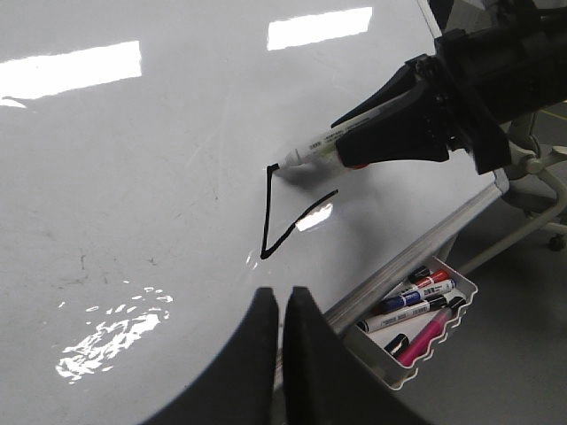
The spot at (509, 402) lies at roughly 48 inches from the camera.
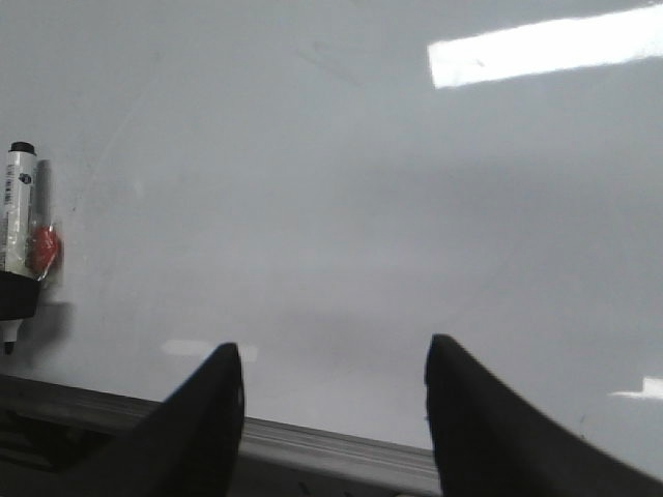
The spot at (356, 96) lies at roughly 10 inches from the camera.
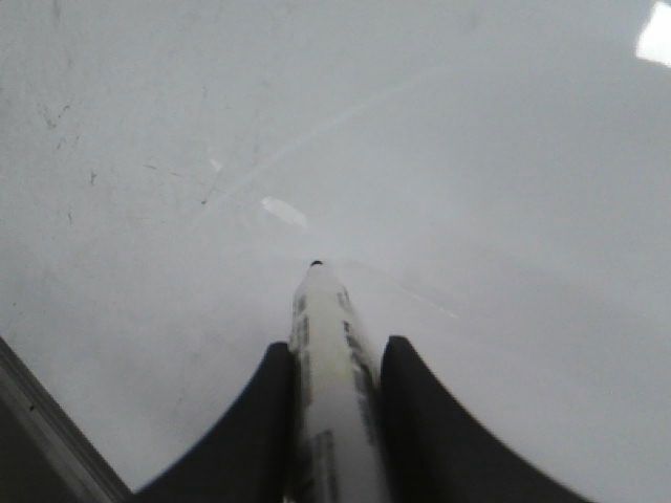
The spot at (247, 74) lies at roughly 7 inches from the camera.
